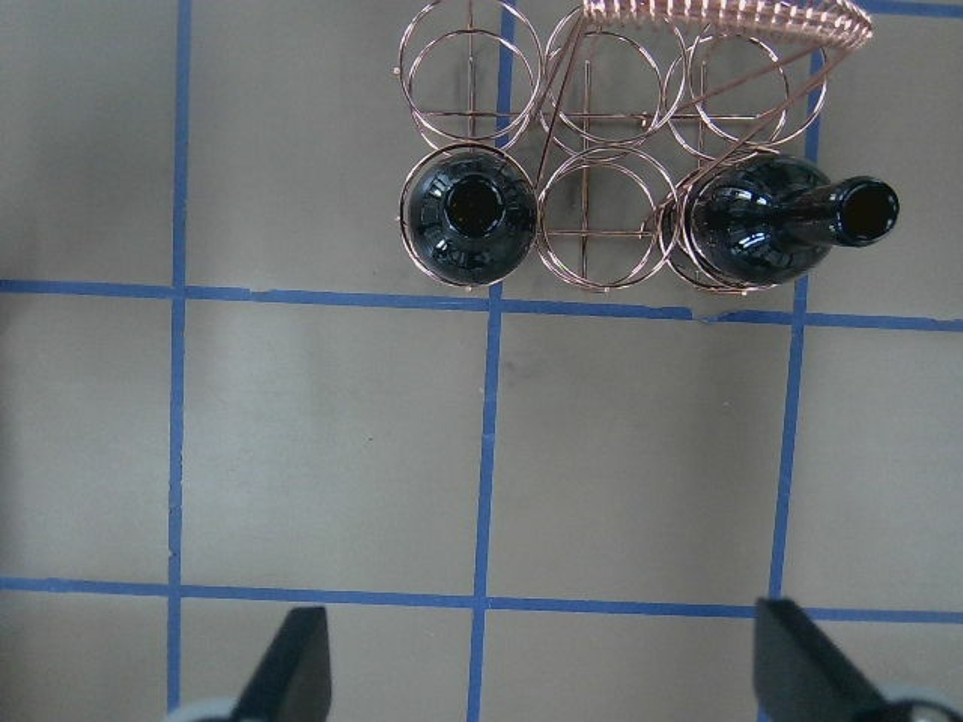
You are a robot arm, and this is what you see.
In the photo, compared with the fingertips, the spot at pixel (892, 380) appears higher.
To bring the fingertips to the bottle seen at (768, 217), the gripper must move 131 mm to the right, 113 mm up and 204 mm forward.
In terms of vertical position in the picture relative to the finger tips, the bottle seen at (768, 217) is further up.
